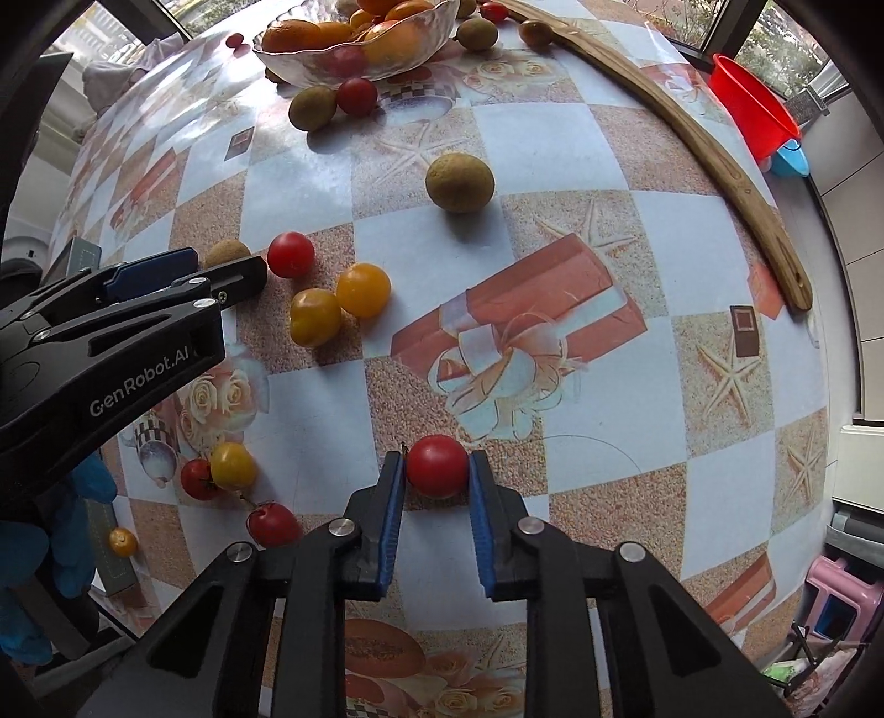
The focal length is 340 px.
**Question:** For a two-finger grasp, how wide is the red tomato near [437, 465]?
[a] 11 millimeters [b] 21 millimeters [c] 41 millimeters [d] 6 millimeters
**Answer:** [b]

